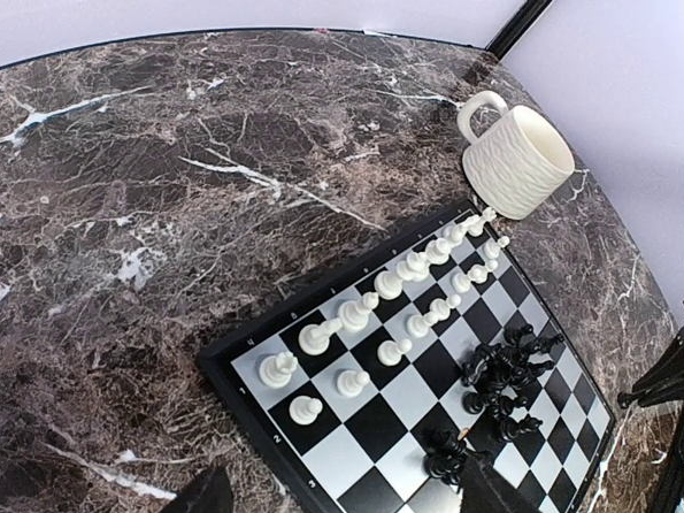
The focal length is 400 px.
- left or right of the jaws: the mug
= right
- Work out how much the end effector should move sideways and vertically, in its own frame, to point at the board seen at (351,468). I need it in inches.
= right by 0.2, down by 3.7
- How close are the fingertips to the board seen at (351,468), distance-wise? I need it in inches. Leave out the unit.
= 4.9
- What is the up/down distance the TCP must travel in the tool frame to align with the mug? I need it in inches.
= up by 2.0
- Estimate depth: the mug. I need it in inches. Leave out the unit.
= 13.3
